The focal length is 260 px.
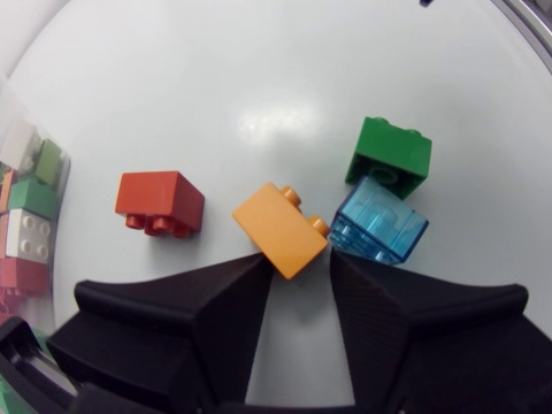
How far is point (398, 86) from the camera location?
139 mm

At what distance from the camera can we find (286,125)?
13.8cm

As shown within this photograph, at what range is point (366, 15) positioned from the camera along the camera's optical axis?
0.540 feet

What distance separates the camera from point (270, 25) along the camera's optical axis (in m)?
0.168

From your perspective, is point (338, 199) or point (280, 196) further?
point (338, 199)

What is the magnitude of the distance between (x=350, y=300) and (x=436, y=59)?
0.183 metres

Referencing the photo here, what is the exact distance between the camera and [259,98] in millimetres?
146

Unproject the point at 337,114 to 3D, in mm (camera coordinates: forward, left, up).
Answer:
(137, -34, 52)

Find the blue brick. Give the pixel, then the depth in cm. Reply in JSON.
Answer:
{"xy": [378, 224], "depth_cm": 8.9}

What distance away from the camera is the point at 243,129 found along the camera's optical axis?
0.141m

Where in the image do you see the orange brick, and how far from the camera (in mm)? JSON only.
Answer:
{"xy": [281, 230], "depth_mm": 93}

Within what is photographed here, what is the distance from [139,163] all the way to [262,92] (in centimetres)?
8.7

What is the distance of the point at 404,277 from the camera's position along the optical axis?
60 mm

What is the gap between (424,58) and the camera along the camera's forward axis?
0.477 feet

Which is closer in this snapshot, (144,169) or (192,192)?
(192,192)

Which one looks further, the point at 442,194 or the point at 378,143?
the point at 442,194

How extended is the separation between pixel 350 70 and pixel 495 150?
110 mm

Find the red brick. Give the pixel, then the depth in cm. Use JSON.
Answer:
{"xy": [160, 201], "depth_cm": 9.8}

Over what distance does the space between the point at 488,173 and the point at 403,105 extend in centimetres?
6.8

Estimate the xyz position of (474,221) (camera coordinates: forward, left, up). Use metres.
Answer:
(0.110, -0.105, -0.010)
